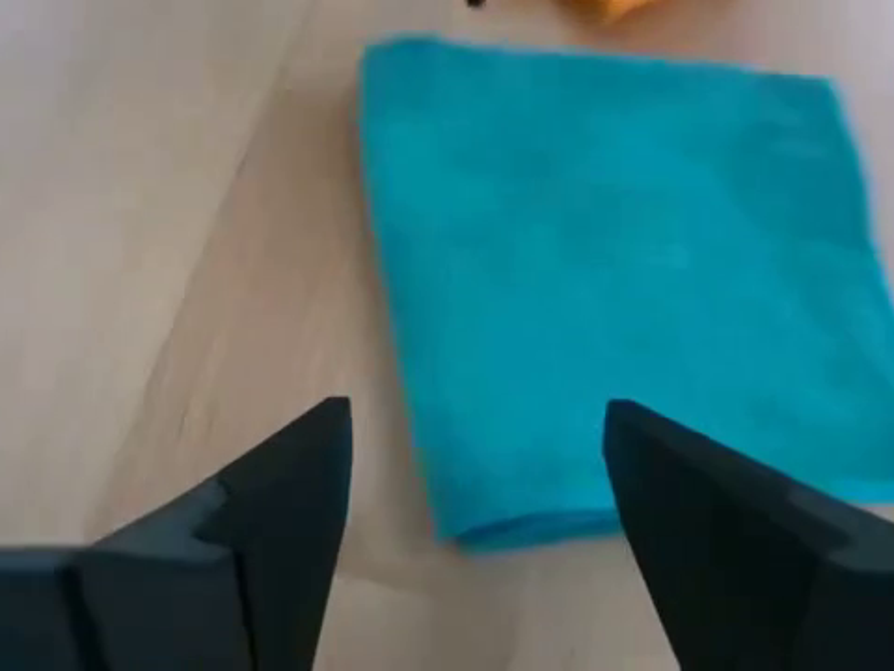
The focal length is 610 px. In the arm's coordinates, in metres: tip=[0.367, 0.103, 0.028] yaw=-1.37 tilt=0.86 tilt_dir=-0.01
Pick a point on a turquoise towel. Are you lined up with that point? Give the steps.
Turquoise towel: pixel (621, 222)
Where the gripper would land if it went straight down: (425, 483)
Gap right in the image ≈ 0.056 m
Gap up in the image ≈ 0.075 m
Image right, in the arm's axes = (cos(yaw), sin(yaw)) = (cos(-1.37), sin(-1.37)) = (0.199, -0.980)
Image up, in the arm's axes = (-sin(yaw), cos(yaw)) = (0.980, 0.199)
Move = gap right · image right + gap up · image up = 0.056 · (0.199, -0.980) + 0.075 · (0.980, 0.199) = (0.085, -0.040) m
Target = tip + move = (0.367, 0.103) + (0.085, -0.040) = (0.452, 0.063) m
Distance to move = √(0.085² + (-0.040)²) = 0.094 m
Lined up (within 0.02 m)? 0.094 ≥ 0.02, so no
